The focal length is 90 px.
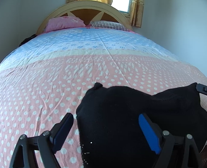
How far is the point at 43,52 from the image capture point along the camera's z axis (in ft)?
1.217

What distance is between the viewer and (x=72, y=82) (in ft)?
0.724

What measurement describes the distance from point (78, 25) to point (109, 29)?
17.87 inches

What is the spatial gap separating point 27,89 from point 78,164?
0.217 metres

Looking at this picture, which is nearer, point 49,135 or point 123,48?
point 49,135

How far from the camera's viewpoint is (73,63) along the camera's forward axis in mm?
295

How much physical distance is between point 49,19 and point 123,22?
1401 millimetres

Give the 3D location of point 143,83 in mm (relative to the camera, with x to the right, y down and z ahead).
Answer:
(107, -3, 234)

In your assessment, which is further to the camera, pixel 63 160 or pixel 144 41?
pixel 144 41

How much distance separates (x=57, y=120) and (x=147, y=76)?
0.856 feet

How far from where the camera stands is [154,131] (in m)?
0.066

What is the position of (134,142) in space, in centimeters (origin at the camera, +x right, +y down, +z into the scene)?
(3.5, 6.5, 8.5)

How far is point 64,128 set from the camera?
79 mm

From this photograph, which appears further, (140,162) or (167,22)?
(167,22)

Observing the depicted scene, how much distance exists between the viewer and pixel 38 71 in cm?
24.9

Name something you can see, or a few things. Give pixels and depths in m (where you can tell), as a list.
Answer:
- striped pillow (108,25): 1.265 m
- arched headboard (85,9)
- pink pillow (64,23): 1.007 m

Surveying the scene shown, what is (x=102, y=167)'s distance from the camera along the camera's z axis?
6.5 cm

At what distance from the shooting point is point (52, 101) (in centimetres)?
17.0
